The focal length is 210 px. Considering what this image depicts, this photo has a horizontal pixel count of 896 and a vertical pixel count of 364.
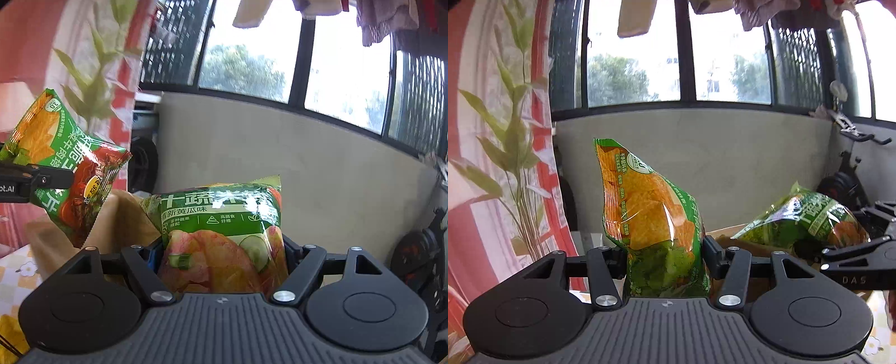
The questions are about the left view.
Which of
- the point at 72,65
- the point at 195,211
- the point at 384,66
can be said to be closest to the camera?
the point at 195,211

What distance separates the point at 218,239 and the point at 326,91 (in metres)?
1.478

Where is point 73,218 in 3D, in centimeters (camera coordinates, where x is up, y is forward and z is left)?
(-3.1, 16.0, 14.3)

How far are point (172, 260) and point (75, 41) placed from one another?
2.115ft

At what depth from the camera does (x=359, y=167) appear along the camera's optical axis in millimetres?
1151

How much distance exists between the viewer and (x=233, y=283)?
9.4cm

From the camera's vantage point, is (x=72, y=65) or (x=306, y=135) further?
(x=306, y=135)

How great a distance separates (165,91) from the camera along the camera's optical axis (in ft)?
4.628

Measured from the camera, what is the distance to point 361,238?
1256 mm

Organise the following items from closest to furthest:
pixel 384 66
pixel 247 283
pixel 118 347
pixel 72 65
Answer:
1. pixel 118 347
2. pixel 247 283
3. pixel 72 65
4. pixel 384 66

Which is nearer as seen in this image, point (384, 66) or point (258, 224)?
point (258, 224)

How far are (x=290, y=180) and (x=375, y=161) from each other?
0.614 metres

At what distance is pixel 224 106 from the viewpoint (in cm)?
127.1

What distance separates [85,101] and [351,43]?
5.425ft

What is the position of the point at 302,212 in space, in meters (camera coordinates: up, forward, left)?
(-0.179, 1.330, -0.528)

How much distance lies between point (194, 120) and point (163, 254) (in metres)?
1.324

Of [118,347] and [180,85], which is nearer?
[118,347]

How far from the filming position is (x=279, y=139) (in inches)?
49.00

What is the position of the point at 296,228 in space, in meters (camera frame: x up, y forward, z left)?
(-0.293, 1.368, -0.507)

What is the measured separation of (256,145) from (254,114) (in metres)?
0.195

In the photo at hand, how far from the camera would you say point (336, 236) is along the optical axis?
1309 mm

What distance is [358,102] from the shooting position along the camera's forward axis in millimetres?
1161

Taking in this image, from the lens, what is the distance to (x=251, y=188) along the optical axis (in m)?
0.126
